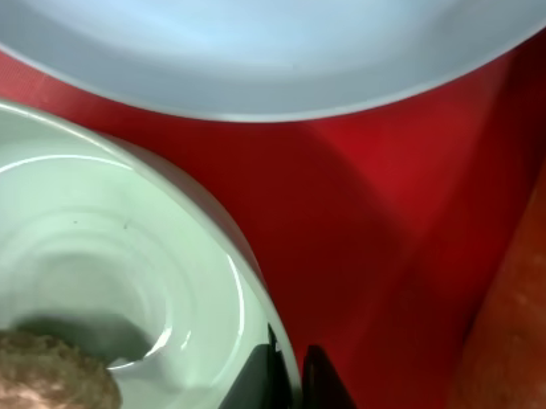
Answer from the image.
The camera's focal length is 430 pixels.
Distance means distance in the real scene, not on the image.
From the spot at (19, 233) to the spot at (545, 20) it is 0.130 metres.
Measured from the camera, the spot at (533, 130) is 0.108 metres away.
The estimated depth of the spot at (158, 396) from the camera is 0.121 metres.
